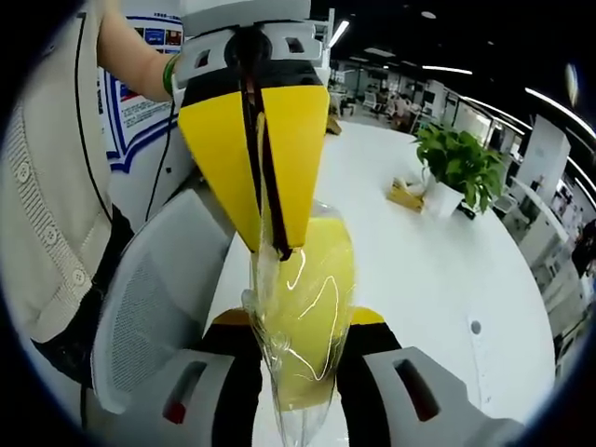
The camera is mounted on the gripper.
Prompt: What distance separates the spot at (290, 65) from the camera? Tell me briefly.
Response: That's 6.3 cm.

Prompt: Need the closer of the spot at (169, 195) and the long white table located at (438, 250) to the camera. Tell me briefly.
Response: Looks like the long white table located at (438, 250).

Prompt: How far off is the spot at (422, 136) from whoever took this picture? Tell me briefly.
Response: I'd say 54.1 cm.

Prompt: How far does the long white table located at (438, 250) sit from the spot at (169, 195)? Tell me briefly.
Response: Best guess: 217.9 cm.

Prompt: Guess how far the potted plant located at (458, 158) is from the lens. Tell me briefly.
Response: About 41.9 cm.

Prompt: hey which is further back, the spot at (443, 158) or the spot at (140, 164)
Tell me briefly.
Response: It's the spot at (140, 164).

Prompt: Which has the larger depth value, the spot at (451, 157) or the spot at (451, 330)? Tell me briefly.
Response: The spot at (451, 157) is the more distant one.

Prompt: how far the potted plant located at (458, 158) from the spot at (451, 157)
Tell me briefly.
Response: Approximately 2.5 cm.

